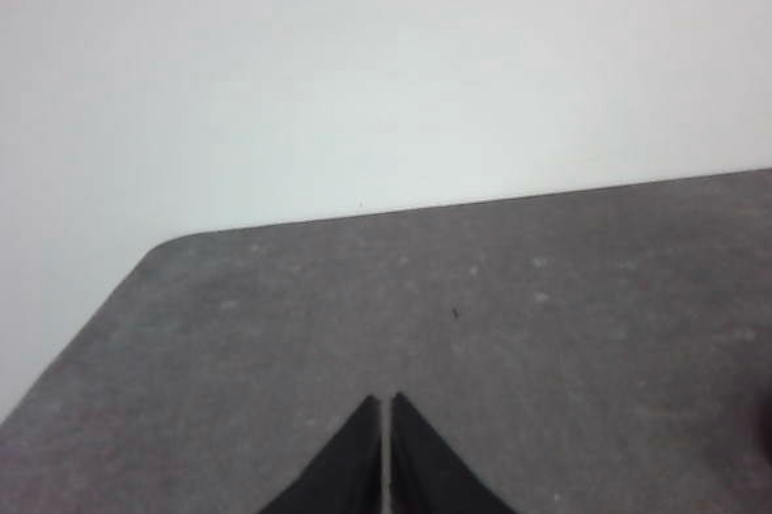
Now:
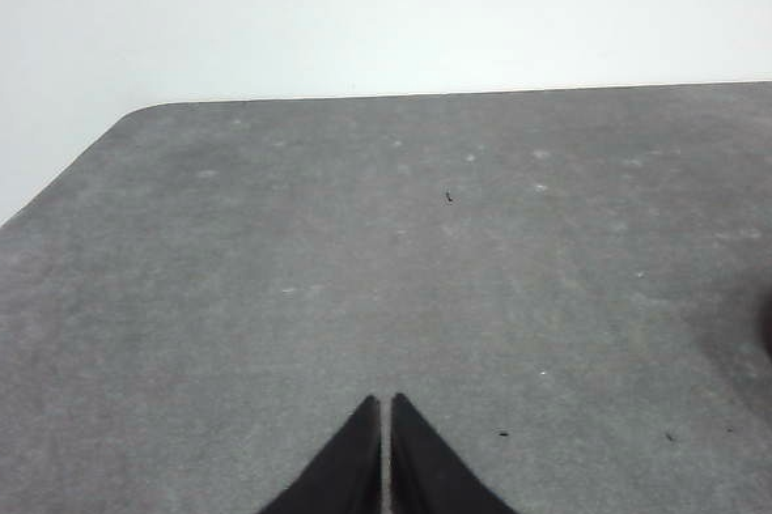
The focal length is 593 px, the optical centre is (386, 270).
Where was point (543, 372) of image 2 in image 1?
[556, 495]
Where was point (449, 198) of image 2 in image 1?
[456, 314]
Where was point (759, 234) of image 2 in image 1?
[754, 334]
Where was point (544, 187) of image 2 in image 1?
[546, 297]
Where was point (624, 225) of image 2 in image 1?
[624, 332]
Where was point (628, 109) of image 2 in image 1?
[620, 209]
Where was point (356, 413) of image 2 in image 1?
on the gripper
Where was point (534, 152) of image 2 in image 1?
[533, 260]
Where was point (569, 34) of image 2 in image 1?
[556, 145]
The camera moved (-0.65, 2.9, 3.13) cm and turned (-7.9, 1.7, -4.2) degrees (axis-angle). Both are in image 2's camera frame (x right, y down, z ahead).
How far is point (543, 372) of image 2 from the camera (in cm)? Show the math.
Same point in image 1: (556, 495)
Lens distortion: small
Corrected for the turn = (556, 495) rotated by (7.9, -1.7, 4.2) degrees = (517, 415)
Parallax in y = 415 − 372 = 43 px
Pixels from centre = 415 − 270 = 145 px
Depth = (focal length × move down − pixels from centre × move ahead) ÷ parallax = (593 × 2.9 − 145 × 3.13) ÷ 43 = (1719.7 − 453.85) ÷ 43 = 1265.85 ÷ 43 = 29.4 cm
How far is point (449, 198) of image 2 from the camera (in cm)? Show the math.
Same point in image 1: (456, 314)
Lens distortion: small
Corrected for the turn = (456, 314) rotated by (7.9, -1.7, 4.2) degrees = (438, 237)
Parallax in y = 237 − 198 = 39 px
Pixels from centre = 237 − 270 = -33 px
Depth = (focal length × move down − pixels from centre × move ahead) ÷ parallax = (593 × 2.9 − (-33) × 3.13) ÷ 39 = (1719.7 − (-103.29)) ÷ 39 = 1822.99 ÷ 39 = 46.7 cm
